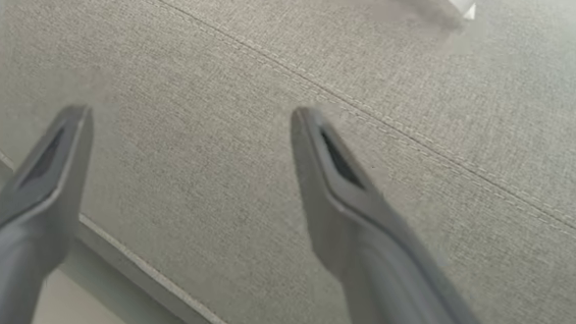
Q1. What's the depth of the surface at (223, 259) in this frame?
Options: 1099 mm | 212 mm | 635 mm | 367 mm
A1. 367 mm

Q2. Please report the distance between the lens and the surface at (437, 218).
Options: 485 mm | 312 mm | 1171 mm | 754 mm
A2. 312 mm

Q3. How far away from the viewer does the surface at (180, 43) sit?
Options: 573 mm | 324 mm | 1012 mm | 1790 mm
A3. 324 mm

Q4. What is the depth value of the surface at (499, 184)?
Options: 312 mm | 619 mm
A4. 312 mm

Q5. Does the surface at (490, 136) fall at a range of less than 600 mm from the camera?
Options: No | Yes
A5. Yes

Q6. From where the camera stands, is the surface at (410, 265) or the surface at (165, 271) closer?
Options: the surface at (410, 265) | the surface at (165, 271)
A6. the surface at (410, 265)

